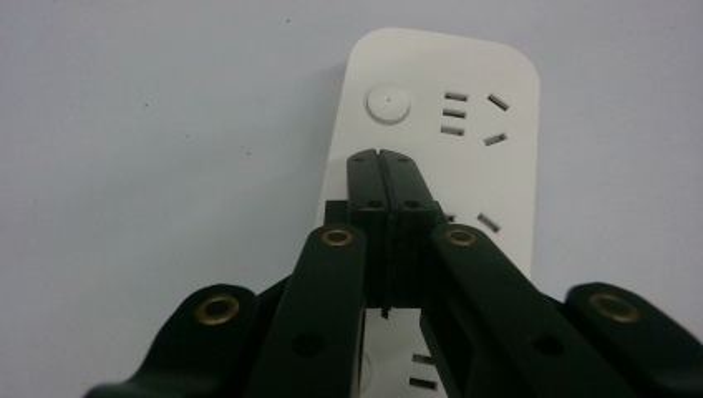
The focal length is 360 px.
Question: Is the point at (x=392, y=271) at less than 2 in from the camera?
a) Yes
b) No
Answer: b) No

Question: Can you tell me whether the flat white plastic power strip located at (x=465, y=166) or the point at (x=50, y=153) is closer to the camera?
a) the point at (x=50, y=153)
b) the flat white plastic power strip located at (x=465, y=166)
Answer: b) the flat white plastic power strip located at (x=465, y=166)

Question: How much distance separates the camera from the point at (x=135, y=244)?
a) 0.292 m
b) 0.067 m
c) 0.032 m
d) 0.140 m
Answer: d) 0.140 m

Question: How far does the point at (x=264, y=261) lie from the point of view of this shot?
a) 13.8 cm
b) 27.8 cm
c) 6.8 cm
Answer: a) 13.8 cm

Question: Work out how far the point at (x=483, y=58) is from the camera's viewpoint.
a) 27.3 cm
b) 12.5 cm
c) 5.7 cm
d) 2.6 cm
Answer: b) 12.5 cm

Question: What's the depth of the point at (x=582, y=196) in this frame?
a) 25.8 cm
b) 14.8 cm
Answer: b) 14.8 cm

